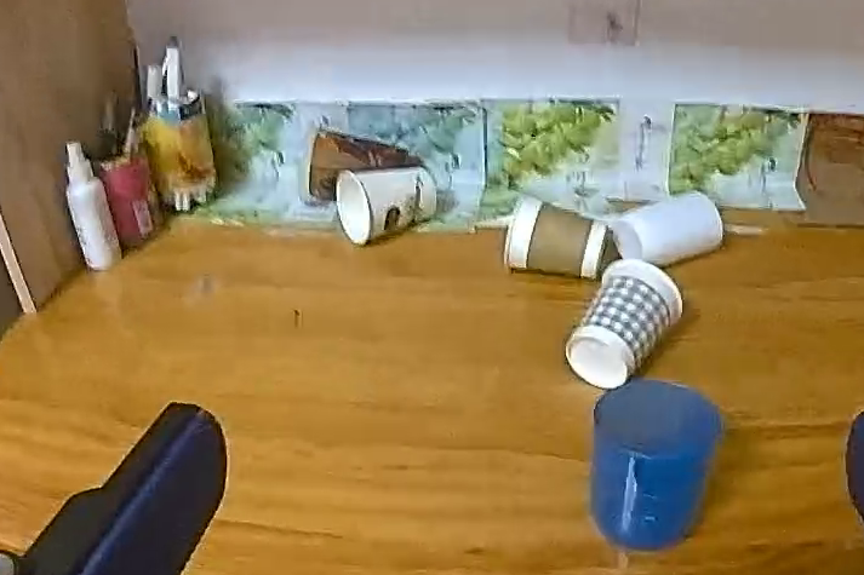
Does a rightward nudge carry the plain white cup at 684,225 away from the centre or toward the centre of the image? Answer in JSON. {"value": "away from the centre"}
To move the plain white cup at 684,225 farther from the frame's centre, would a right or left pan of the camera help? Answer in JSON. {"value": "left"}
